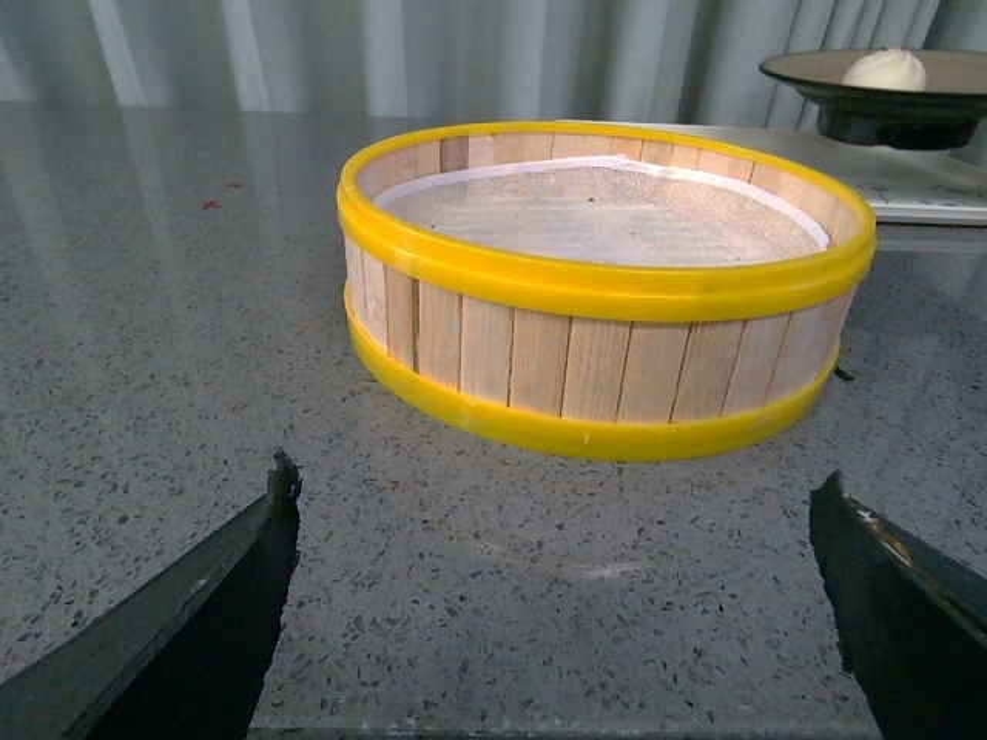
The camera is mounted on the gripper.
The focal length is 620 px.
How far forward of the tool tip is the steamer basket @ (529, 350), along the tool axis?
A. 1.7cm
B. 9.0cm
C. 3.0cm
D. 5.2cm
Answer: B
